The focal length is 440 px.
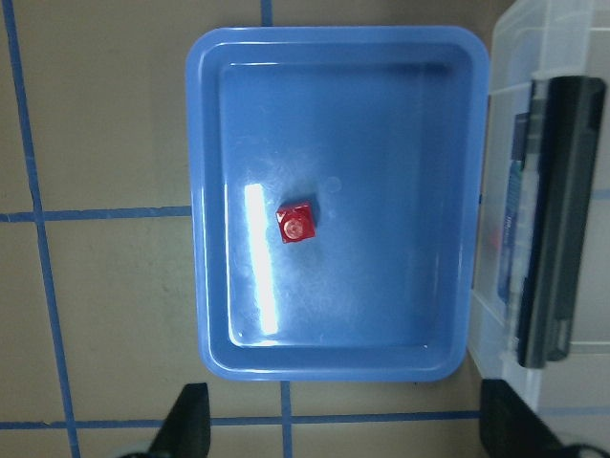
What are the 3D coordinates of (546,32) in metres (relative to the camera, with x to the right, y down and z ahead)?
(0.137, -0.112, 0.250)

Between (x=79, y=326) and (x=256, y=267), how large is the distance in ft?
0.655

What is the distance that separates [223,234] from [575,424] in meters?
0.426

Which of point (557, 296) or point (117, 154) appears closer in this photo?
point (557, 296)

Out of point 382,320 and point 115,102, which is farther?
point 382,320

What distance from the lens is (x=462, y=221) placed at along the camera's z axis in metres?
0.407

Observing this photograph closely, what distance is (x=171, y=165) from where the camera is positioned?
1.410 ft

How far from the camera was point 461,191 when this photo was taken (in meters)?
0.406

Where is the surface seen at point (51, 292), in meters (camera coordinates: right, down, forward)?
(-0.263, 0.065, 0.460)

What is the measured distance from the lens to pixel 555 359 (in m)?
0.280

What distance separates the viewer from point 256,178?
429 millimetres

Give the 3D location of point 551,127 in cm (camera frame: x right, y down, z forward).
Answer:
(13.9, -5.7, 25.0)

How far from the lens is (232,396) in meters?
0.477

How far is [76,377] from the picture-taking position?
0.478 meters

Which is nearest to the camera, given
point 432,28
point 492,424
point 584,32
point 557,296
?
point 492,424

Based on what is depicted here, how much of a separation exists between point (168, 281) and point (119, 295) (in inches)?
2.13

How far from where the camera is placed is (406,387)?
1.543ft

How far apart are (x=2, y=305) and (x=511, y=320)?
485mm

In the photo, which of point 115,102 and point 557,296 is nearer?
point 557,296

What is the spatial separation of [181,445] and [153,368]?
0.392 meters

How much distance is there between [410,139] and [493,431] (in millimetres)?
324

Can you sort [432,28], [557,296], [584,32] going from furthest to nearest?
1. [432,28]
2. [557,296]
3. [584,32]

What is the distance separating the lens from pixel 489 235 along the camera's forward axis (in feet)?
1.344
